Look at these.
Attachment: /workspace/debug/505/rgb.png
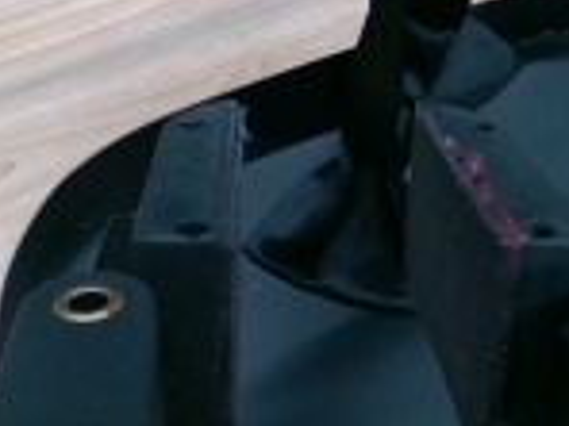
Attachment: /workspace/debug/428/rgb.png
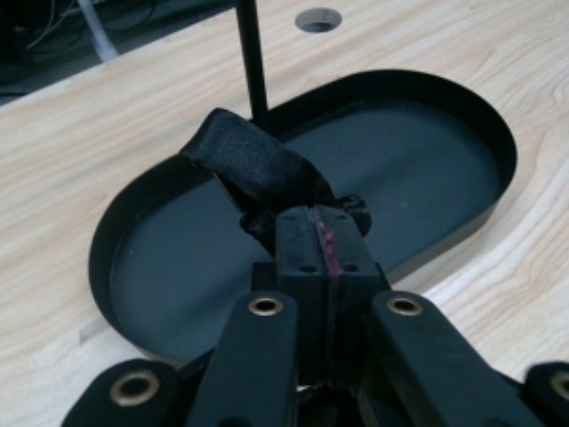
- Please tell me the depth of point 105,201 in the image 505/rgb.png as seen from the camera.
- 27.5cm
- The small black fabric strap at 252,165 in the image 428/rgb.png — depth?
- 12.3cm
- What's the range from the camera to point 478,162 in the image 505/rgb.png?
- 9.1cm
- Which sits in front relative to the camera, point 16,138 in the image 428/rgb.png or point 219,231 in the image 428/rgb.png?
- point 219,231 in the image 428/rgb.png
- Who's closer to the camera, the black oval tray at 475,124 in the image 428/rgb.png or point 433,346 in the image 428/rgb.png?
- point 433,346 in the image 428/rgb.png
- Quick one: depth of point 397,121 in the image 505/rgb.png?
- 22.3cm
